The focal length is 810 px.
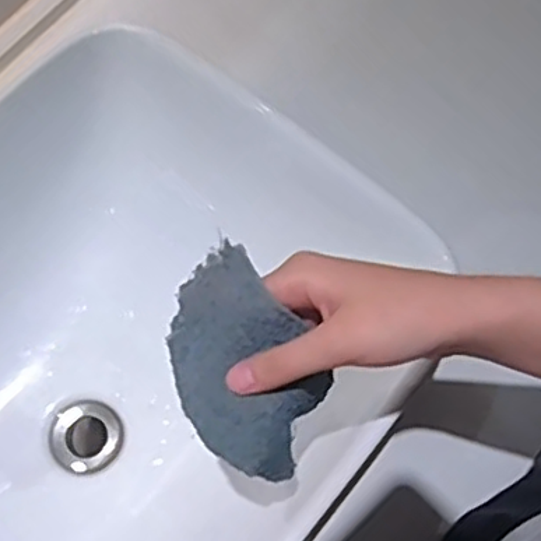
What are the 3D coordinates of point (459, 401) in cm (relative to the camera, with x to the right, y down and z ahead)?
(15.1, 10.6, 63.8)

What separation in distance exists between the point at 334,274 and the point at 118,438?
362 mm

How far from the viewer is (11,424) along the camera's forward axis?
25.74 inches

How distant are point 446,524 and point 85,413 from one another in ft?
1.00

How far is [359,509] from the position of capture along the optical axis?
2.012 feet

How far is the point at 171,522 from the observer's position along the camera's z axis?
655 millimetres

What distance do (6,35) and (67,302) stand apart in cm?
27.8

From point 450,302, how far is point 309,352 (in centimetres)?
6.8

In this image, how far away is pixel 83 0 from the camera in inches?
32.27

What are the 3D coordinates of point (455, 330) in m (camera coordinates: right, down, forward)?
(0.083, 0.027, 0.357)

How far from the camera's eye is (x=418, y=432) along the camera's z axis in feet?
2.07

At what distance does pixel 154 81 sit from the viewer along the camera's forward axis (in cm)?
62.0

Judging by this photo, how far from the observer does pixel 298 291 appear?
1.234 ft

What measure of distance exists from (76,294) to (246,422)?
0.34 meters

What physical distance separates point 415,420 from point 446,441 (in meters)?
0.03

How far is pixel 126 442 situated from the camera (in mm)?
671

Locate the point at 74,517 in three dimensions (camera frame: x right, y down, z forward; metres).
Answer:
(-0.157, 0.199, 0.642)

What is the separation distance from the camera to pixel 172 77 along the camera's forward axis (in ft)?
2.01
